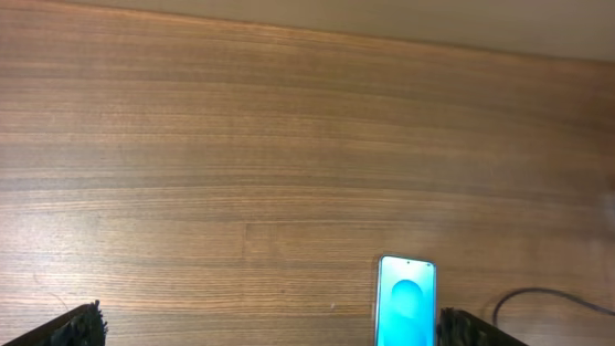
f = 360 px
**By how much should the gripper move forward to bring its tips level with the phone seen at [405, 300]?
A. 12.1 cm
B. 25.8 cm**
B

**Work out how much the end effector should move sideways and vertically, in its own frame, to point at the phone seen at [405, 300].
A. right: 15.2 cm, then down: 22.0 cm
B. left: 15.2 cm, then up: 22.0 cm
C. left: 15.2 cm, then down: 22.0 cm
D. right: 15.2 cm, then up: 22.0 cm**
A

